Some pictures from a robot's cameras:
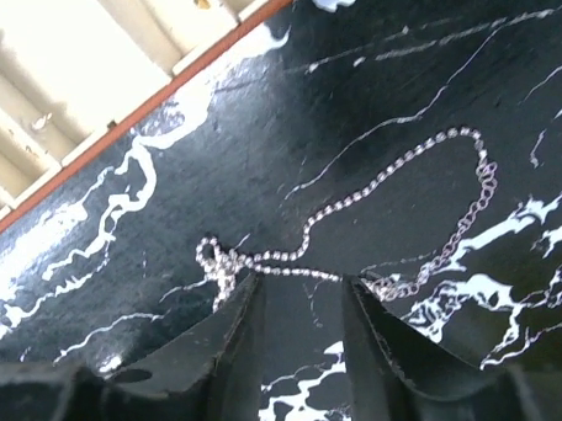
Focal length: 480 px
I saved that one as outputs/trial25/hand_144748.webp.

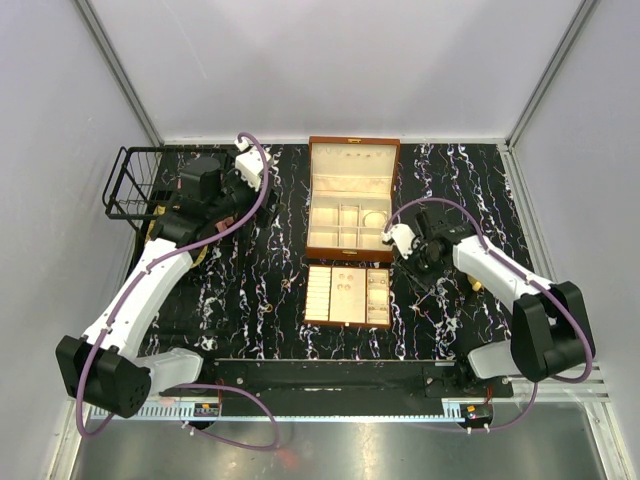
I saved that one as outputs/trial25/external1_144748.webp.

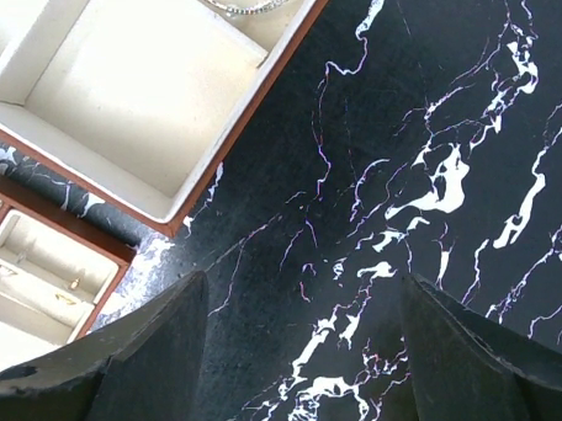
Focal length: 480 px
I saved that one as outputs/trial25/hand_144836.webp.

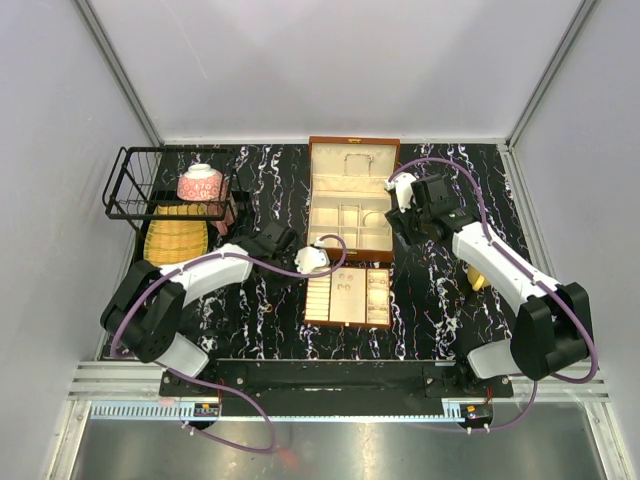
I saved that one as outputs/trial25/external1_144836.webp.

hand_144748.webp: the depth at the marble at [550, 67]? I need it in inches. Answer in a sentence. The marble at [550, 67] has a depth from the camera of 5.9 inches.
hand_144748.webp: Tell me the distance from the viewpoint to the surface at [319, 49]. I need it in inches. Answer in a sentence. Along the camera's viewing axis, the surface at [319, 49] is 6.1 inches out.
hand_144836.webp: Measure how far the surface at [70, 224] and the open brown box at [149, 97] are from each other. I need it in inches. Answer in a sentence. The surface at [70, 224] and the open brown box at [149, 97] are 2.8 inches apart.
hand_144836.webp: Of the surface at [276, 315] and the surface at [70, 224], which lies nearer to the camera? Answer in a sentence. The surface at [276, 315] and the surface at [70, 224] differ in depth, and the closer of them is the surface at [70, 224].
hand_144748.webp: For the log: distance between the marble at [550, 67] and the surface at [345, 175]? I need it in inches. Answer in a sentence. The actual distance between the marble at [550, 67] and the surface at [345, 175] is close to 3.0 inches.
